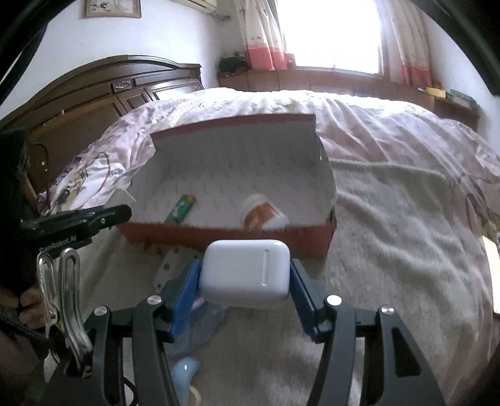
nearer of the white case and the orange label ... The white case
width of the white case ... 5 cm
